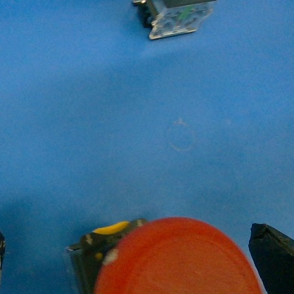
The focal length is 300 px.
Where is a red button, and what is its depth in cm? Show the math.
Location: (179, 283)
Edges: (97, 279), (258, 279)
Apparent size = 258 − 97 = 161 px
Physical size ≈ 3.6 cm
Distance from the camera = focal length × physical size ÷ apparent size = 300 × 3.6 ÷ 161 = 6.7 cm
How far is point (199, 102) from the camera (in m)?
0.17
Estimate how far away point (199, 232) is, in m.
0.07
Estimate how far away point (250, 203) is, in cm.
15.5
